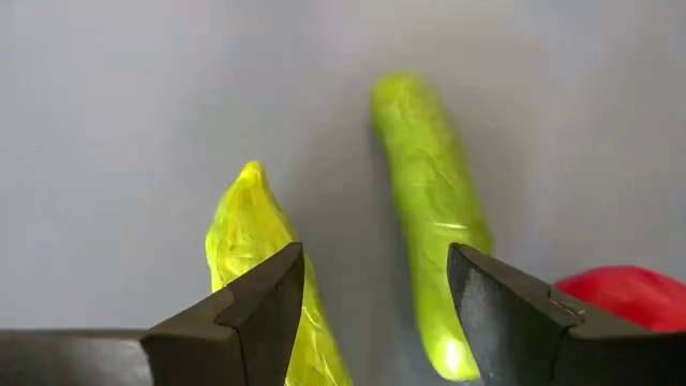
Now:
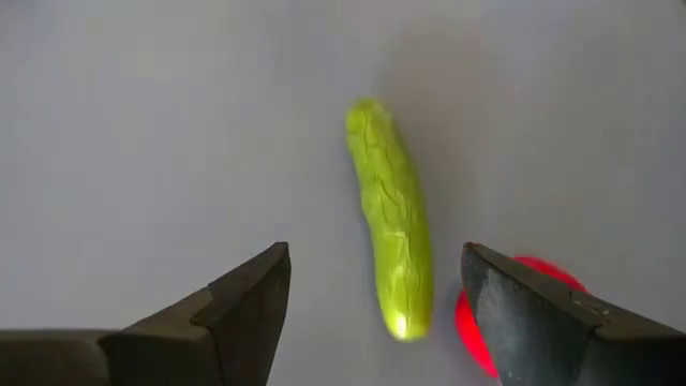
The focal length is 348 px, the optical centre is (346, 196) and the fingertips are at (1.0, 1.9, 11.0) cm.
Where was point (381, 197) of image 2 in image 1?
[426, 178]
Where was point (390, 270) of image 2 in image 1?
[440, 274]
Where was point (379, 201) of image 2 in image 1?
[424, 183]
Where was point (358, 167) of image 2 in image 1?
[391, 146]
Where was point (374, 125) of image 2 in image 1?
[415, 93]
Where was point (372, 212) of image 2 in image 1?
[413, 198]
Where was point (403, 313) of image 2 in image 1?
[458, 341]
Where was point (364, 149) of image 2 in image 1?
[403, 120]
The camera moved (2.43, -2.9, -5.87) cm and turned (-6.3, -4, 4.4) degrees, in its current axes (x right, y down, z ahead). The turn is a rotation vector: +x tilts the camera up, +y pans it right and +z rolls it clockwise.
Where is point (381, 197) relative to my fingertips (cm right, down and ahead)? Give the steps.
Match in image 1: (426, 178)
Lens distortion: small
With the camera's turn undone = (426, 178) rotated by (6.3, 4, -4.4) degrees = (450, 131)
Disparity in x = 450 − 381 = 69 px
Pixels from centre = 450 − 346 = 104 px
Depth = (focal length × move right − pixels from centre × move ahead) / disparity = (348 × 2.43 − 104 × (-5.87)) / 69 = (845.64 − (-610.48)) / 69 = 1456.12 / 69 = 21.1 cm
Right of the camera = (x − centre x) × depth / focal length = (381 − 346) × 21.1 / 348 = 2.1 cm
Down from the camera = (y − centre y) × depth / focal length = (197 − 196) × 21.1 / 348 = 0.1 cm
Offset = (right, down, depth) − fingertips = (2.1, 0.1, 21.1) − (1.0, 1.9, 11.0) = (1.1, -1.8, 10.1) cm
Would the fingertips close on that exact spot? no
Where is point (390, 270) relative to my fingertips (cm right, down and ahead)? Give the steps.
Match in image 1: (440, 274)
Lens distortion: small
With the camera's turn undone = (440, 274) rotated by (6.3, 4, -4.4) degrees = (469, 228)
Disparity in x = 469 − 390 = 79 px
Pixels from centre = 469 − 346 = 123 px
Depth = (focal length × move right − pixels from centre × move ahead) / disparity = (348 × 2.43 − 123 × (-5.87)) / 79 = (845.64 − (-722.01)) / 79 = 1567.65 / 79 = 19.8 cm
Right of the camera = (x − centre x) × depth / focal length = (390 − 346) × 19.8 / 348 = 2.5 cm
Down from the camera = (y − centre y) × depth / focal length = (270 − 196) × 19.8 / 348 = 4.2 cm
Offset = (right, down, depth) − fingertips = (2.5, 4.2, 19.8) − (1.0, 1.9, 11.0) = (1.5, 2.3, 8.8) cm
Would the fingertips close on that exact spot? no
